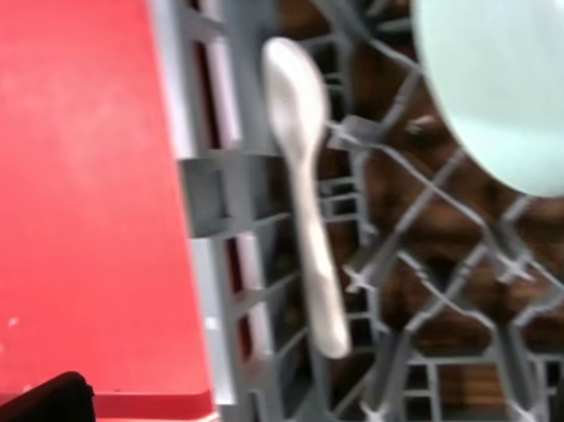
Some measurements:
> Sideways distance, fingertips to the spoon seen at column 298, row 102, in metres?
0.012 to the left
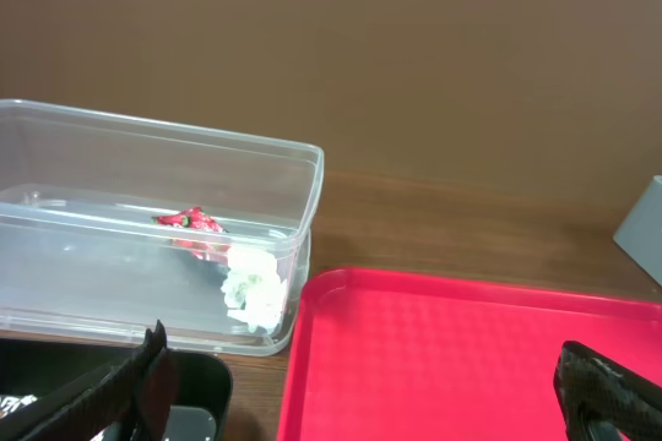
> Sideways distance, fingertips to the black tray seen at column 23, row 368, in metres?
0.202 to the left
